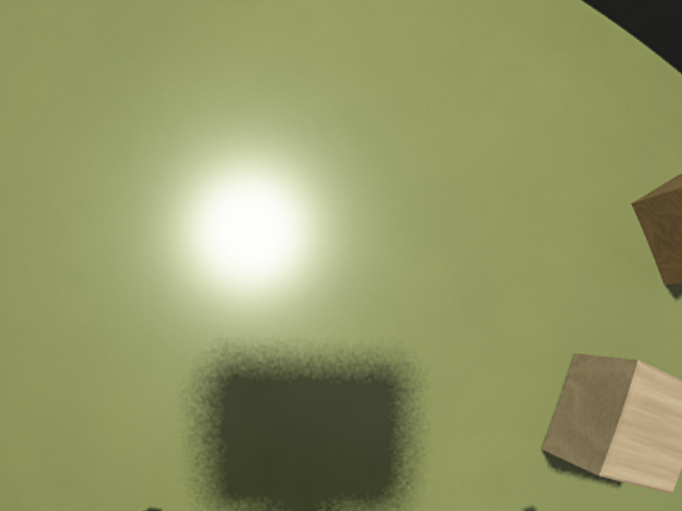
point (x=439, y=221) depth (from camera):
13.4 cm.
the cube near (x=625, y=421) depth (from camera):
10.2 cm.
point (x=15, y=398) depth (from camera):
11.2 cm.
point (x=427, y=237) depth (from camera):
13.3 cm.
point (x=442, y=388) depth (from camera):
12.8 cm.
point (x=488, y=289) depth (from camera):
13.3 cm.
